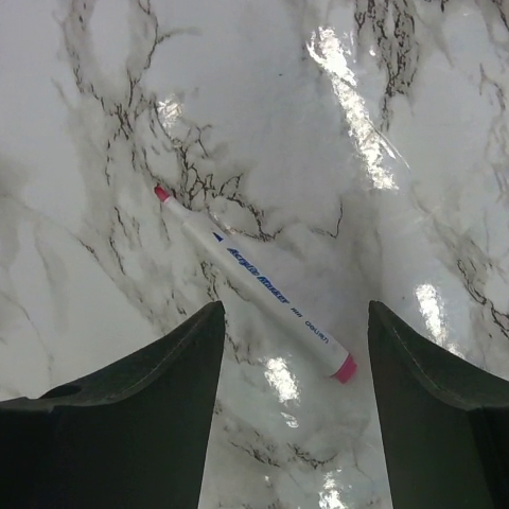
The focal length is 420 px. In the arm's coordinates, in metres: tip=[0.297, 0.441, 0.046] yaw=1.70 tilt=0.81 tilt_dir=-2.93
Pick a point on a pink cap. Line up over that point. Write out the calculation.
Pink cap: pixel (348, 368)
Where the gripper would land: (304, 299)
Error right in the picture ≈ 0.018 m
Error up in the picture ≈ -0.029 m
Picture right, in the arm's axes = (cos(yaw), sin(yaw)) = (cos(1.70), sin(1.70)) = (-0.129, 0.992)
Picture up, in the arm's axes = (-sin(yaw), cos(yaw)) = (-0.992, -0.129)
Move = error right × picture right + error up × picture up = 0.018 × (-0.129, 0.992) + (-0.029) × (-0.992, -0.129) = (0.026, 0.022) m
Goal = tip + move = (0.297, 0.441) + (0.026, 0.022) = (0.323, 0.463) m
Length of the move = √(0.026² + 0.022²) = 0.034 m
Already lined up (within 0.02 m)? 0.034 ≥ 0.02, so no
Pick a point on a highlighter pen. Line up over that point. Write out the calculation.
Highlighter pen: pixel (247, 278)
Where the gripper would land: (304, 299)
Error right in the picture ≈ -0.024 m
Error up in the picture ≈ 0.009 m
Picture right, in the arm's axes = (cos(yaw), sin(yaw)) = (cos(1.70), sin(1.70)) = (-0.129, 0.992)
Picture up, in the arm's axes = (-sin(yaw), cos(yaw)) = (-0.992, -0.129)
Move = error right × picture right + error up × picture up = -0.024 × (-0.129, 0.992) + 0.009 × (-0.992, -0.129) = (-0.006, -0.025) m
Goal = tip + move = (0.297, 0.441) + (-0.006, -0.025) = (0.291, 0.416) m
Length of the move = √((-0.006)² + (-0.025)²) = 0.026 m
Already lined up (within 0.02 m)? 0.026 ≥ 0.02, so no
